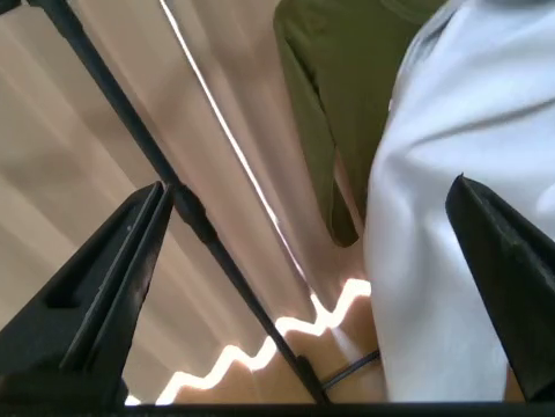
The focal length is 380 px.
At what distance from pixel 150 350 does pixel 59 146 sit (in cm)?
63.1

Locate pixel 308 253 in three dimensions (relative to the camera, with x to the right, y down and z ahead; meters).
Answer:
(0.075, 0.108, 0.923)

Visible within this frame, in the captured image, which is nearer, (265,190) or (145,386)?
(265,190)

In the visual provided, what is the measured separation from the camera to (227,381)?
1.124m

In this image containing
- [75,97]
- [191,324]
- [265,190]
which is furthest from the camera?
[191,324]

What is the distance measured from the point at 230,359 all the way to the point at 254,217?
56.7 centimetres

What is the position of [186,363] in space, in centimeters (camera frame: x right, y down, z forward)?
(-26.2, 44.5, 108.9)

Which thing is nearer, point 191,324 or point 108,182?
point 108,182

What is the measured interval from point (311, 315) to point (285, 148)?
1.760 feet

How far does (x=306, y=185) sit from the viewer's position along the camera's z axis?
0.820 m

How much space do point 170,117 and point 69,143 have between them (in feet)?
0.546

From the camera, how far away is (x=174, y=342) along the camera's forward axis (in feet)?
3.345

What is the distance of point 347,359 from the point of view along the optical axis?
1.057 m

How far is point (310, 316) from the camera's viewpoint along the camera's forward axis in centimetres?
107.4

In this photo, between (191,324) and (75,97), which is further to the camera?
(191,324)

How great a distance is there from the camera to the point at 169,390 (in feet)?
3.812

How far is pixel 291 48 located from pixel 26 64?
14.85 inches

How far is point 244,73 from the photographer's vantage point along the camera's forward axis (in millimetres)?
635

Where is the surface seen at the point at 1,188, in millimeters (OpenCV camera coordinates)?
(-458, -34, 626)

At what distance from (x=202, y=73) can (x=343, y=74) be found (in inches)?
8.88

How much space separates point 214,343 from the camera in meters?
1.068

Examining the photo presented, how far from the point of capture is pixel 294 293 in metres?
0.994

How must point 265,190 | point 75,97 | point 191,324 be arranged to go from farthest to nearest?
point 191,324, point 265,190, point 75,97
